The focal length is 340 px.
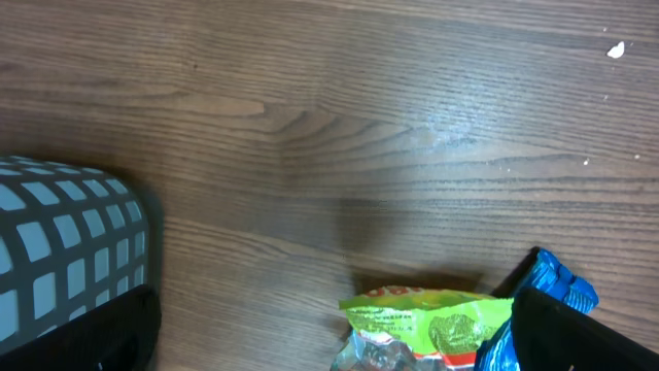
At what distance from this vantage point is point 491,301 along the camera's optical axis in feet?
0.826

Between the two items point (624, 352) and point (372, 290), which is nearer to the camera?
point (624, 352)

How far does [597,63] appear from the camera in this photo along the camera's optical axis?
265 millimetres

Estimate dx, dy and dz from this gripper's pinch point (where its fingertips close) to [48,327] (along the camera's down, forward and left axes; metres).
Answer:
(0.048, 0.096, 0.162)

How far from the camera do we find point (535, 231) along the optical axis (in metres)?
0.290

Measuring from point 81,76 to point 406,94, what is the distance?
0.311m

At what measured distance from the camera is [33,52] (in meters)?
0.326

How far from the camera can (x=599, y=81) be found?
0.875ft

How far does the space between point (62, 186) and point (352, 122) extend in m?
0.222

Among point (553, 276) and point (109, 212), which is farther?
point (553, 276)

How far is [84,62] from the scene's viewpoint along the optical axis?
0.320 meters

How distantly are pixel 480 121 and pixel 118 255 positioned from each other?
1.012ft

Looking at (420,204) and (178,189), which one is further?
(178,189)

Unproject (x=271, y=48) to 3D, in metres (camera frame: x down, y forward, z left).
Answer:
(-0.122, 0.296, 0.053)

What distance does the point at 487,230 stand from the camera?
295 millimetres

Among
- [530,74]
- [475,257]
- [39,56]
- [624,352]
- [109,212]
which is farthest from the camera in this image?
[39,56]

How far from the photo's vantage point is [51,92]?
1.080 feet

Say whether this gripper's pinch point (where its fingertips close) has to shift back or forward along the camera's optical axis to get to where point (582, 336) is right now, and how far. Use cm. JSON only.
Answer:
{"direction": "back", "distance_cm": 2.8}

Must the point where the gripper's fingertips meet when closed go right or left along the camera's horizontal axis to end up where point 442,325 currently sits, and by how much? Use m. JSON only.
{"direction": "right", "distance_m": 0.089}

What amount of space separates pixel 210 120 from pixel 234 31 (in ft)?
0.270

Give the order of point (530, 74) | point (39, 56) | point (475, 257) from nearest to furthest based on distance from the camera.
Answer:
1. point (530, 74)
2. point (475, 257)
3. point (39, 56)

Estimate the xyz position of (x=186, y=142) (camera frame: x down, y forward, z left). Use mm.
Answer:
(-42, 319, 138)

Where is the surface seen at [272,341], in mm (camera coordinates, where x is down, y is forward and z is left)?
(157, 337, 60)

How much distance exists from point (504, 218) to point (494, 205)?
0.015 meters

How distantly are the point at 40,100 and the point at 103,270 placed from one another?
0.714ft

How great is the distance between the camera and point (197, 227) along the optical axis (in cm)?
33.0

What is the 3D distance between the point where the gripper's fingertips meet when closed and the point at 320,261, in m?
0.226
